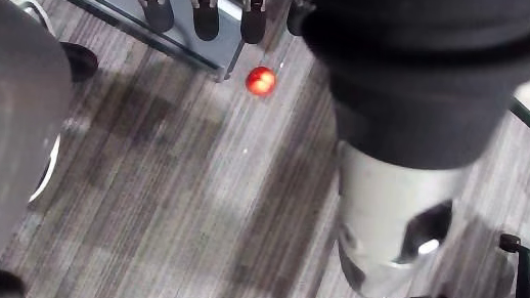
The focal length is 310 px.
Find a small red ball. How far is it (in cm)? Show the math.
Location: (260, 80)
Opposite edges: (246, 80), (275, 80)
Size in pixels = 275 − 246 = 29 px
Physical size ≈ 5.9 cm
Distance = focal length × physical size ÷ size in pixels = 310 × 5.9 ÷ 29 = 63.1 cm
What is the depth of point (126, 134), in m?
0.582
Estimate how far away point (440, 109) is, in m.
0.067
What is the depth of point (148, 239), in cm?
60.3
